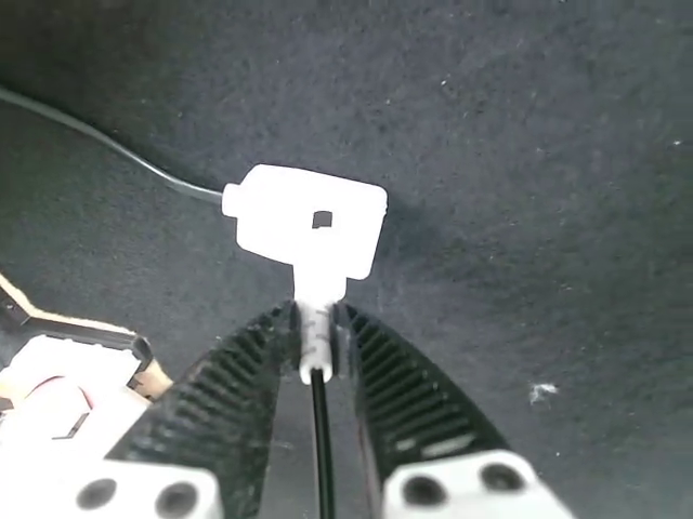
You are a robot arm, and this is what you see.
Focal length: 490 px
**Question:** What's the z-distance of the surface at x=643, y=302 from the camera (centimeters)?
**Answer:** Its depth is about 18.3cm.

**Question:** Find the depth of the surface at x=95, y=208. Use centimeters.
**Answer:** 19.3cm.

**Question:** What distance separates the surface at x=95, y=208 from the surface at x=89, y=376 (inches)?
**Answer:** Around 3.6in, point to point.

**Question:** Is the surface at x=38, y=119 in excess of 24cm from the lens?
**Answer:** No.

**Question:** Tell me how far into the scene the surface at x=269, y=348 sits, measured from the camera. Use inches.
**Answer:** The depth is 4.3in.

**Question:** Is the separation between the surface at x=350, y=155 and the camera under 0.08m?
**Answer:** No.

